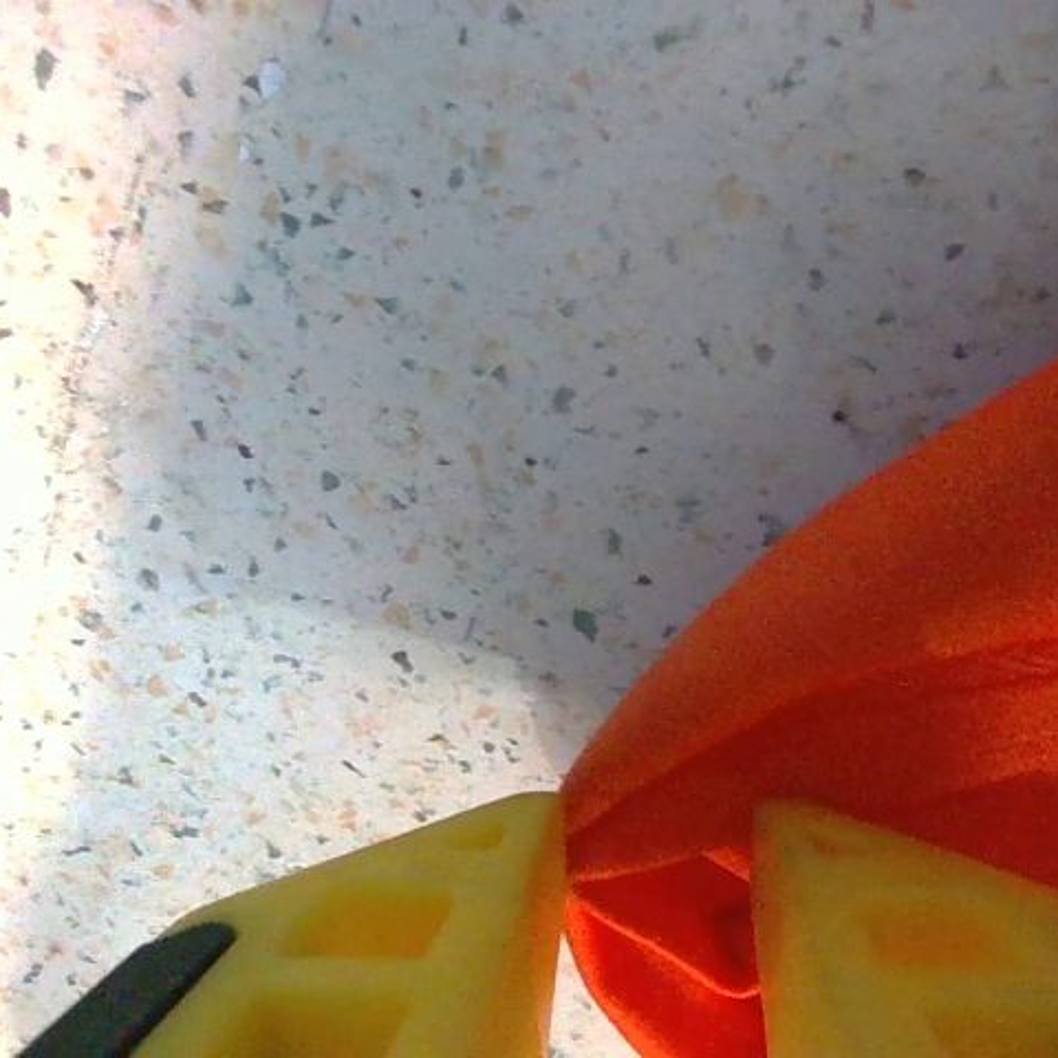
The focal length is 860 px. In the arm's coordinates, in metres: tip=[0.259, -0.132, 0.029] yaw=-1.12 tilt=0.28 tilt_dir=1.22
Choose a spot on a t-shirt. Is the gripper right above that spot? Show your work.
T-shirt: at (1039, 620)
Spot straight below the gripper: (655, 843)
Error right in the picture ≈ 0.035 m
Error up in the picture ≈ 0.030 m
Picture right, in the arm's axes = (cos(yaw), sin(yaw)) = (cos(-1.12), sin(-1.12)) = (0.436, -0.900)
Picture up, in the arm's axes = (-sin(yaw), cos(yaw)) = (0.900, 0.436)
Move = error right × picture right + error up × picture up = 0.035 × (0.436, -0.900) + 0.030 × (0.900, 0.436) = (0.042, -0.018) m
Target = tip + move = (0.259, -0.132) + (0.042, -0.018) = (0.301, -0.150) m
Length of the move = √(0.042² + (-0.018)²) = 0.046 m
Lined up (within 0.02 m)? 0.046 ≥ 0.02, so no
